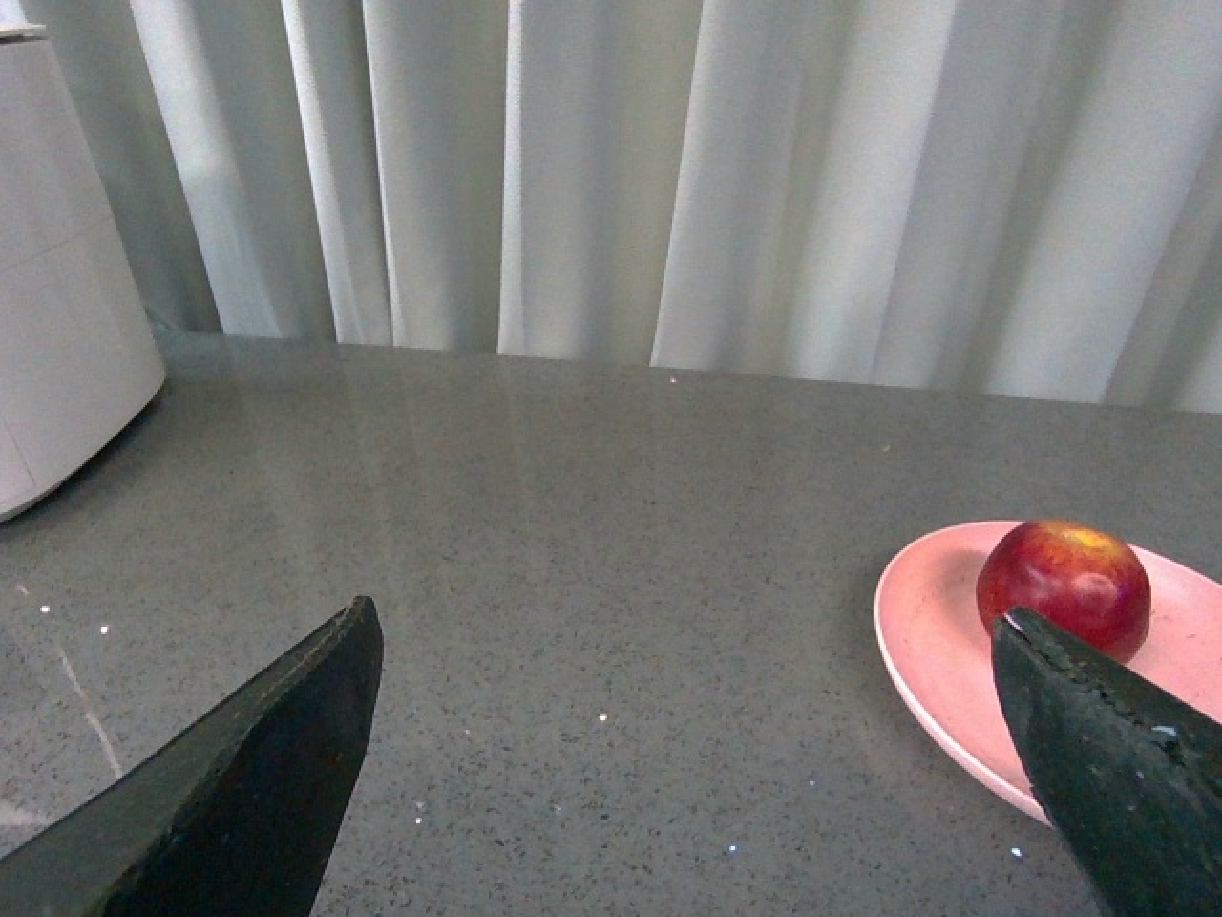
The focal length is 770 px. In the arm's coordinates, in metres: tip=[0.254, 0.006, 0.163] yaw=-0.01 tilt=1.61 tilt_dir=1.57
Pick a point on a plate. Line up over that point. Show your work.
Plate: pixel (934, 640)
Spot straight below the gripper: below the picture
Offset right in the picture ≈ 0.179 m
Offset up in the picture ≈ 0.254 m
Picture right, in the arm's axes = (cos(yaw), sin(yaw)) = (cos(-0.01), sin(-0.01)) = (1.000, -0.010)
Picture up, in the arm's axes = (-sin(yaw), cos(yaw)) = (0.010, 1.000)
Move = offset right × picture right + offset up × picture up = 0.179 × (1.000, -0.010) + 0.254 × (0.010, 1.000) = (0.182, 0.252) m
Target = tip + move = (0.254, 0.006) + (0.182, 0.252) = (0.436, 0.258) m
Length of the move = √(0.182² + 0.252²) = 0.311 m
Lined up before moving (within 0.02 m)? 0.311 ≥ 0.02, so no
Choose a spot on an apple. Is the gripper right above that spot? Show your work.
Apple: pixel (1064, 579)
Spot straight below the gripper: below the picture
Offset right in the picture ≈ 0.225 m
Offset up in the picture ≈ 0.232 m
Picture right, in the arm's axes = (cos(yaw), sin(yaw)) = (cos(-0.01), sin(-0.01)) = (1.000, -0.010)
Picture up, in the arm's axes = (-sin(yaw), cos(yaw)) = (0.010, 1.000)
Move = offset right × picture right + offset up × picture up = 0.225 × (1.000, -0.010) + 0.232 × (0.010, 1.000) = (0.227, 0.230) m
Target = tip + move = (0.254, 0.006) + (0.227, 0.230) = (0.481, 0.236) m
Length of the move = √(0.227² + 0.230²) = 0.323 m
Lined up (within 0.02 m)? 0.323 ≥ 0.02, so no
